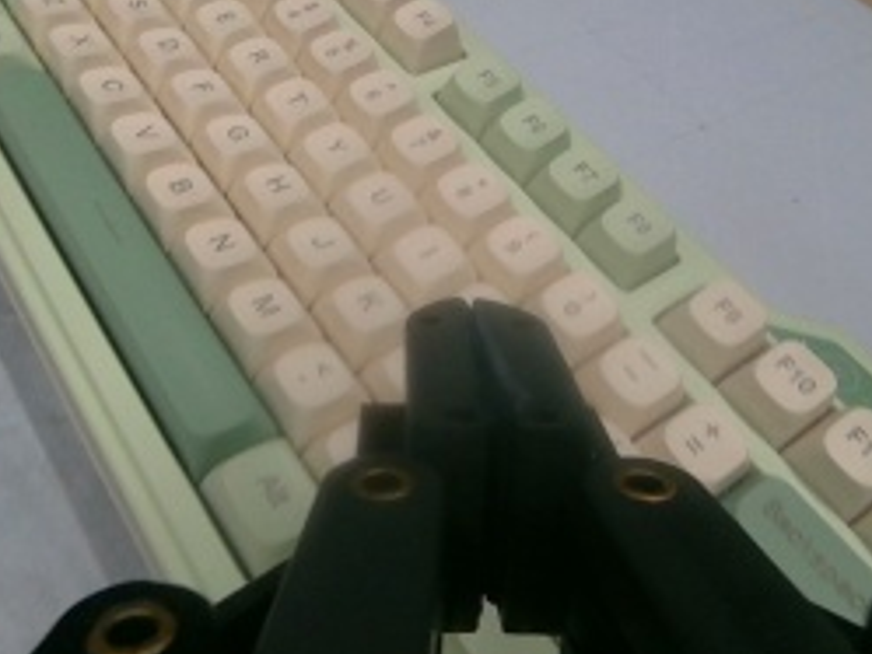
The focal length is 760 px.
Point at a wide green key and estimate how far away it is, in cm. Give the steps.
Pixel: (211, 414)
Edges: (83, 282), (152, 240)
Apparent span = sqrt((152 - 83)^2 + (282 - 240)^2) = 81 px
Real span ≈ 1.6 cm
Distance from the camera = focal length * real span / apparent span = 760 * 1.6 / 81 = 15.0 cm
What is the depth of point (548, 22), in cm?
29.1
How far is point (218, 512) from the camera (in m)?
0.135
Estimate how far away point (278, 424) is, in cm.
14.6
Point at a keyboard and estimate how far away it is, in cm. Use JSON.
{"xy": [264, 162], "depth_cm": 18.0}
